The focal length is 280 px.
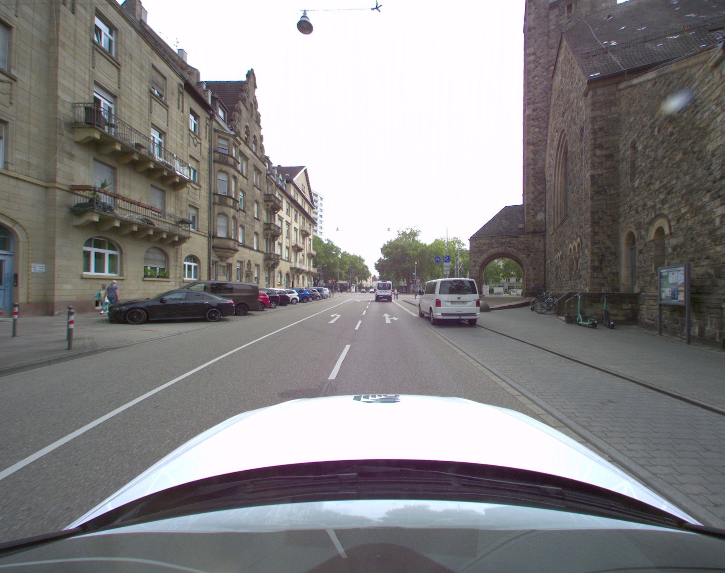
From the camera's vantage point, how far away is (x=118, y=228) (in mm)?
14970

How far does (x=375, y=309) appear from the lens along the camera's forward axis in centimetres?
2147

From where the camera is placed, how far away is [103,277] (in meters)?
14.3

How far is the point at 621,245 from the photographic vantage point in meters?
11.9

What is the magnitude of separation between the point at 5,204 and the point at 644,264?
23.5 metres

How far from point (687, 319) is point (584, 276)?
7255mm

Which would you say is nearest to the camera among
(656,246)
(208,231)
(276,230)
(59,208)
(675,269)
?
(675,269)

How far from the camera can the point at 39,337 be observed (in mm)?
8511

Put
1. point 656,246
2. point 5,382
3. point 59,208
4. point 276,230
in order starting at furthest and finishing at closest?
point 276,230, point 59,208, point 656,246, point 5,382

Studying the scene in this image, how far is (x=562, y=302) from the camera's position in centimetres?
1294

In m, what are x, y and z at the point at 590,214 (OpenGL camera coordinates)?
(10.42, 3.24, -12.57)

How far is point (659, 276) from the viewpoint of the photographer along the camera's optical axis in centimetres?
810

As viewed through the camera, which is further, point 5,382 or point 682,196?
point 682,196

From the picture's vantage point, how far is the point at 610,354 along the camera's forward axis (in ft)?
19.5

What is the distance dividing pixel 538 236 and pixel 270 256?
97.0 feet

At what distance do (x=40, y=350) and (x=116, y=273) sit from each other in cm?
1052

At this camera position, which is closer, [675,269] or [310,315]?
[675,269]

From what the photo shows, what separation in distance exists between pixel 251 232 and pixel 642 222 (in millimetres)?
31387

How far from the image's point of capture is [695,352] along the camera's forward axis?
19.1 feet

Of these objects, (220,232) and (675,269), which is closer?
(675,269)

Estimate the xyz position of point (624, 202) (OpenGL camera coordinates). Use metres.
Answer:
(11.05, 3.50, -11.55)

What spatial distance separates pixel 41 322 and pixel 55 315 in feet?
4.84

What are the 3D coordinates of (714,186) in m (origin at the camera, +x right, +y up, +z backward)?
(8.39, 2.34, -6.44)
